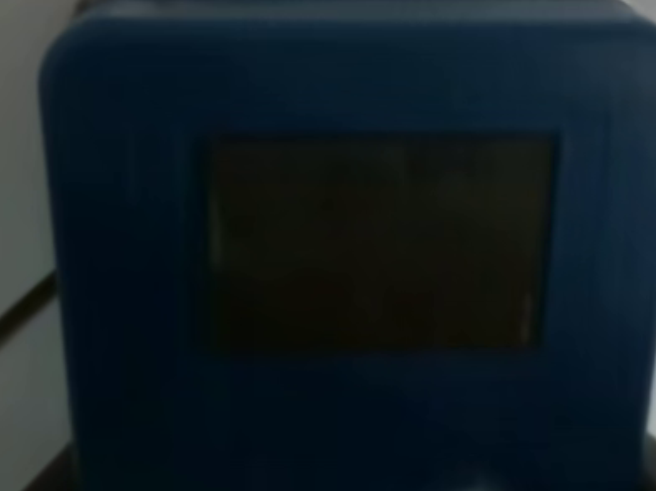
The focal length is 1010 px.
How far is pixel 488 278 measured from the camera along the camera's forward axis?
0.267 ft

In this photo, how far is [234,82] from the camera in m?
0.075

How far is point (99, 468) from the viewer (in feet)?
0.274

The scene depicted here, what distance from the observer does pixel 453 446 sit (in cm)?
8.5

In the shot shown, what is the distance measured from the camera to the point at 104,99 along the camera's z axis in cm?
7.4

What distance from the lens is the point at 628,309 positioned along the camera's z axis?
0.272ft

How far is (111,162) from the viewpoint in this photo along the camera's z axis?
0.249ft

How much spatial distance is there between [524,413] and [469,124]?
0.083 ft

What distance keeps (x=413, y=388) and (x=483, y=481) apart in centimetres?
1.1

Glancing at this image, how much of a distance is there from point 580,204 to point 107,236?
0.037 metres

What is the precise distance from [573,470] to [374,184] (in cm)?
3.1

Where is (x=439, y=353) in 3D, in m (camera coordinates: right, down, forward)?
(0.009, 0.009, 0.083)

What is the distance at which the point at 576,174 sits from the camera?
79 mm

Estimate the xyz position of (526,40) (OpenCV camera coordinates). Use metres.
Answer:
(0.015, -0.015, 0.076)

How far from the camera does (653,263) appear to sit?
82 millimetres

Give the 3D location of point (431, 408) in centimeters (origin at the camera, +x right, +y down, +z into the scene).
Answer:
(0.9, 1.4, 8.4)

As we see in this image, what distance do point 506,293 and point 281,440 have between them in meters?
0.022
